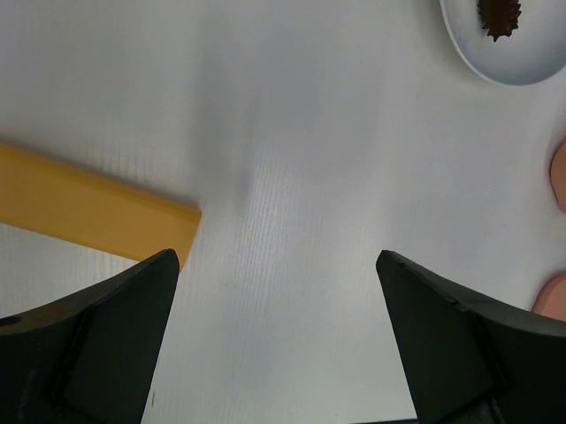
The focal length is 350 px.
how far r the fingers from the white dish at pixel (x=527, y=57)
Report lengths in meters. 0.336 meters.
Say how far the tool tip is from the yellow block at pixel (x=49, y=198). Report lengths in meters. 0.186 meters, roughly.
